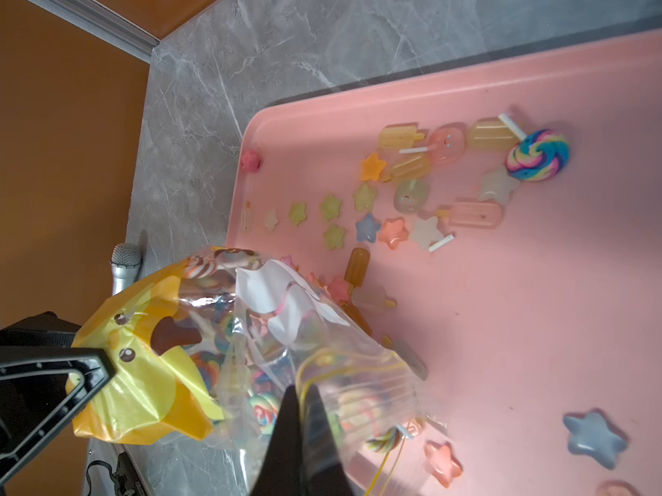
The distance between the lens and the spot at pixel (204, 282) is 6 inches.
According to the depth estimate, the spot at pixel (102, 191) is 21 inches from the camera.
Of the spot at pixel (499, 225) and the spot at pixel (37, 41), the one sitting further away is the spot at pixel (37, 41).
